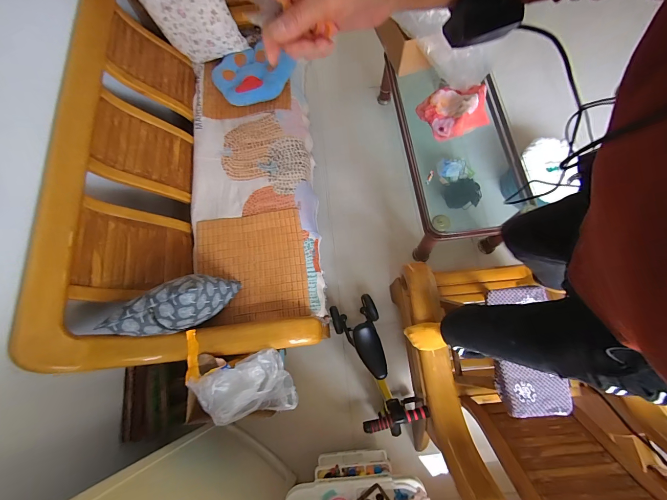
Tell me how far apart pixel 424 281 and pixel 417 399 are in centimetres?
64.2

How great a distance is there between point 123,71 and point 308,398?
1666 millimetres

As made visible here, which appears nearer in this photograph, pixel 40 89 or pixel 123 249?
pixel 123 249

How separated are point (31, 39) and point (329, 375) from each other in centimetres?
213.1

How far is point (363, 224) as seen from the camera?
185.4cm

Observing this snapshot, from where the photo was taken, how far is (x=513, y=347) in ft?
1.815

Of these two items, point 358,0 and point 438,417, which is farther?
point 438,417

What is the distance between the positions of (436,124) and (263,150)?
807 mm

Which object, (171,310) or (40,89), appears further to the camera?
(40,89)

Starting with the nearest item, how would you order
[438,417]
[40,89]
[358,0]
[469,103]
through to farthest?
[358,0]
[438,417]
[469,103]
[40,89]

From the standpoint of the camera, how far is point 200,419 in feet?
3.691

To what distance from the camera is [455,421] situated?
0.912 m

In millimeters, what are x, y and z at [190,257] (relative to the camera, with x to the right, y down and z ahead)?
(-619, 32, 1330)

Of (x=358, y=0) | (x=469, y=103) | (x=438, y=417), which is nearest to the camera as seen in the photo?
(x=358, y=0)

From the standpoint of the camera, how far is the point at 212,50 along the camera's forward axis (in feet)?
5.049

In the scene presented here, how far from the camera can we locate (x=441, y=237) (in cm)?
133.8

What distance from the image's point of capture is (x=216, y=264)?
1314mm

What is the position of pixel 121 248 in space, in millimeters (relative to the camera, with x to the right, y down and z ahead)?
(-784, -7, 1139)

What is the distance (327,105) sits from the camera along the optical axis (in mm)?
1921

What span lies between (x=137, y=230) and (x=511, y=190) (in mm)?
1806

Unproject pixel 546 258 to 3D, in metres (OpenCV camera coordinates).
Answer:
(0.490, 0.019, 0.708)

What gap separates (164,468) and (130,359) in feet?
1.170

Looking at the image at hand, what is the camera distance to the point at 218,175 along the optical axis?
1.448m
